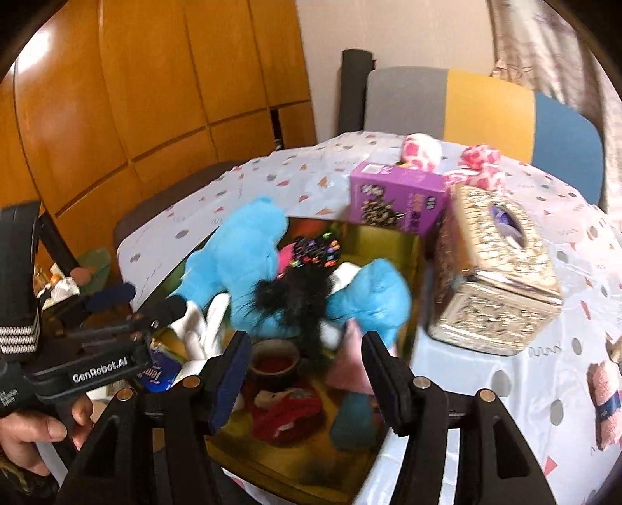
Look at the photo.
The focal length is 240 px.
Point (494,180) appears at a camera distance of 21 cm.
A straight line from point (287,249) to point (248,205) would be 8 cm long.
As the crow flies, point (440,192) to point (494,180) is 9 cm.
Point (215,309) lies at roughly 21 cm from the camera.
